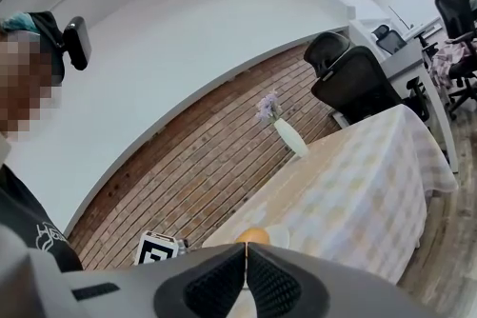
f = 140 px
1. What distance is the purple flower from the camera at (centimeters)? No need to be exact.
63 cm
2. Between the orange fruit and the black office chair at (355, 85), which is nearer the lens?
The orange fruit
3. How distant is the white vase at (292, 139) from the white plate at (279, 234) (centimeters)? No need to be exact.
49 cm
